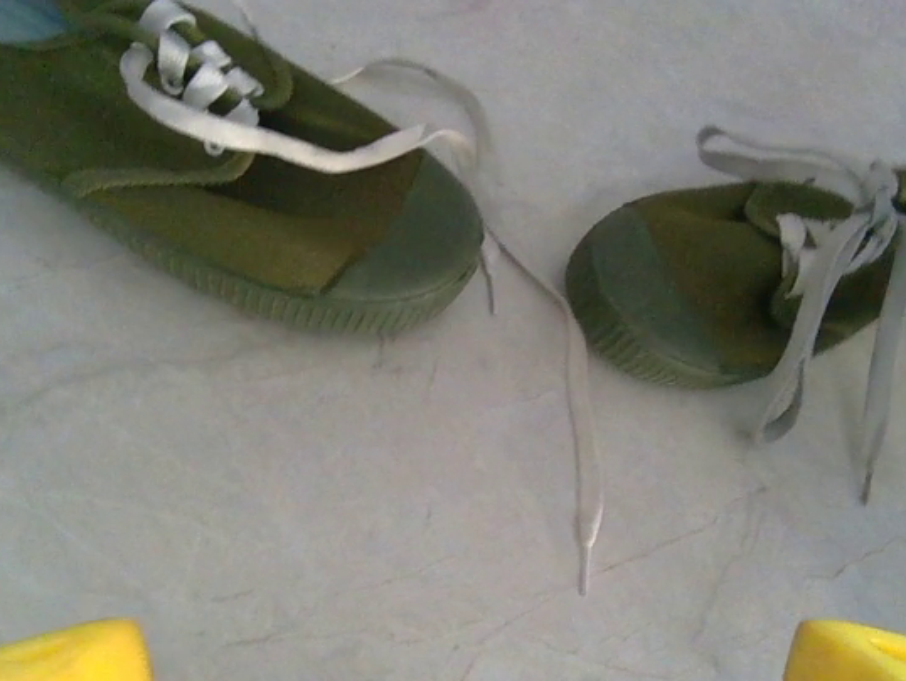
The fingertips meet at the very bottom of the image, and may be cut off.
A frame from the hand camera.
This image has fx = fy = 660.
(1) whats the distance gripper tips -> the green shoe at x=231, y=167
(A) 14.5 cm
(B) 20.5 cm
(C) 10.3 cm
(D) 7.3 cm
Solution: B
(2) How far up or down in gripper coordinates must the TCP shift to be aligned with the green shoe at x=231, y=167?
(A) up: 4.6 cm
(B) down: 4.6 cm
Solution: A
